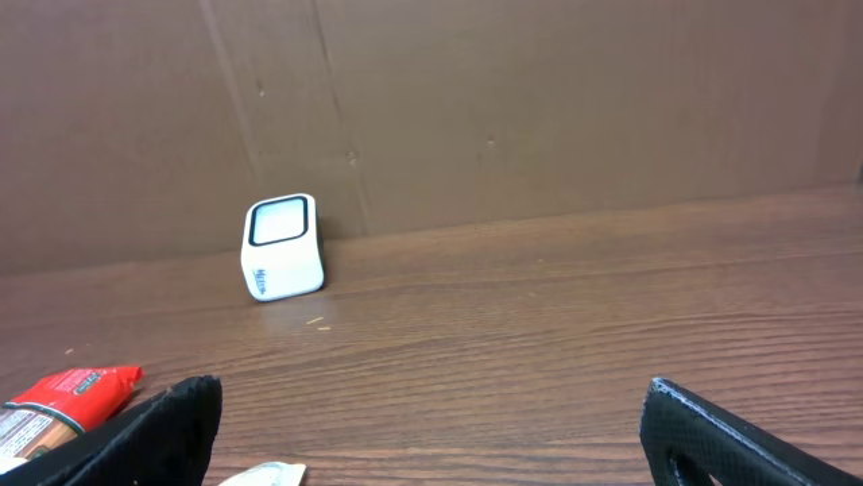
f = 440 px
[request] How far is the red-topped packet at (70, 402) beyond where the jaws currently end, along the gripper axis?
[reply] 19.2 centimeters
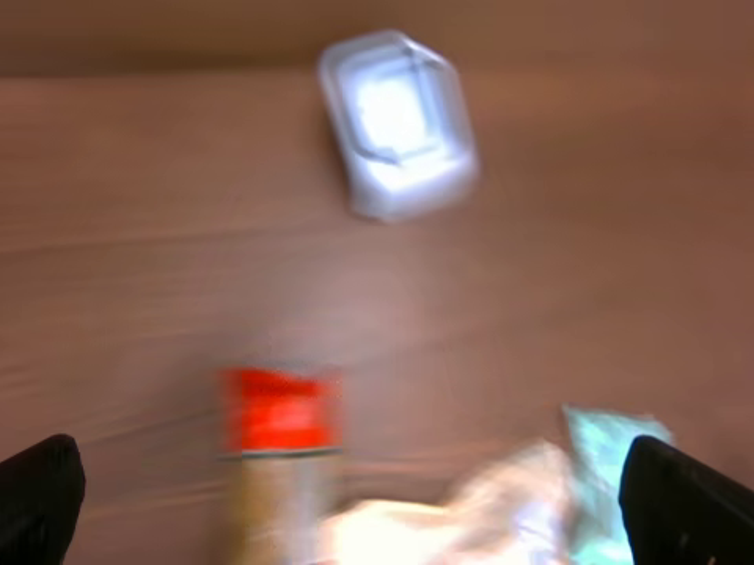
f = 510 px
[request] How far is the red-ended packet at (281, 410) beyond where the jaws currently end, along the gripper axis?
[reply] 24.4 centimeters
